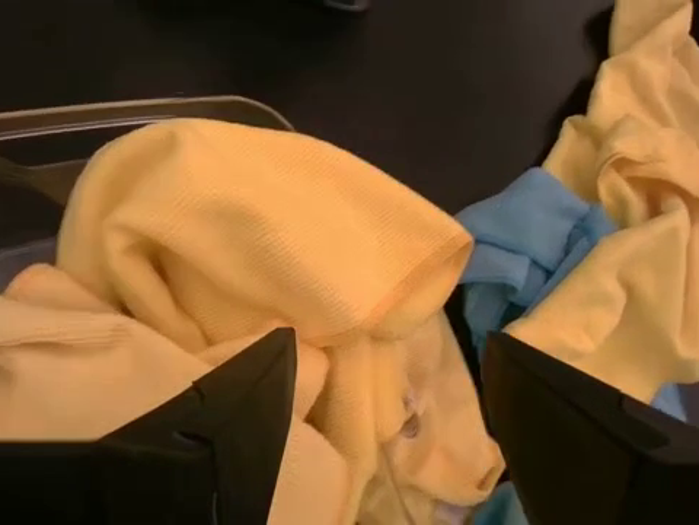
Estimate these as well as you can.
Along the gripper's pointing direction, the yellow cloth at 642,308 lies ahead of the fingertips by 20.5 cm.
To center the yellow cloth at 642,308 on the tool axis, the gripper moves 19.8 cm to the right and 9.0 cm down.
